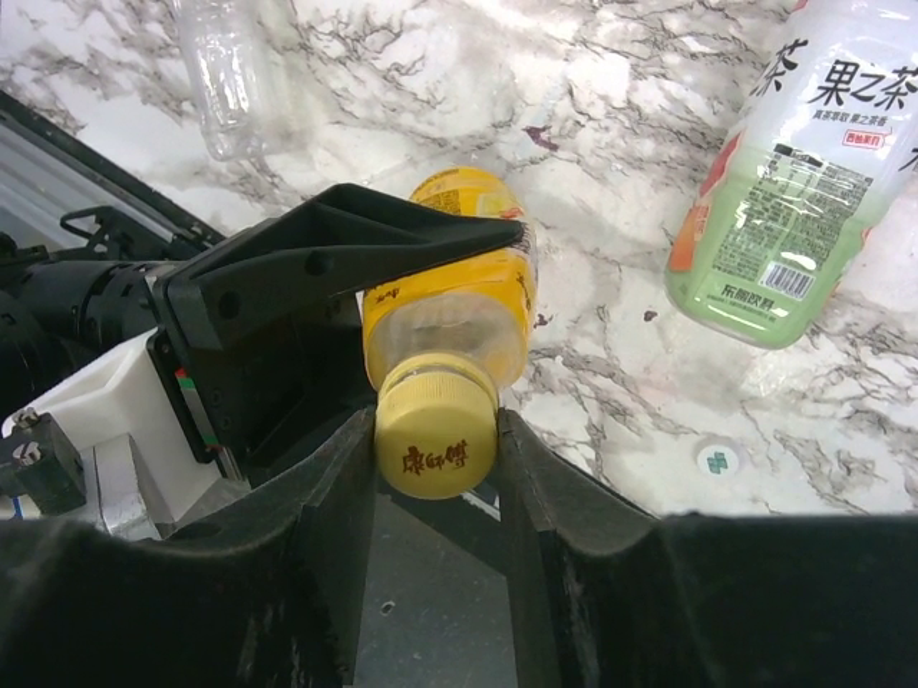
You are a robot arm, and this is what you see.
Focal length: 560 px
the yellow cap broader than 0.014 meters
Return a boolean.
True
The yellow plastic bottle @ (448, 328) is how far from the yellow cap @ (438, 400)?
roughly 0.043 meters
Which is closer to where the photo was taken from, the yellow cap or the yellow plastic bottle?
I'd say the yellow cap.
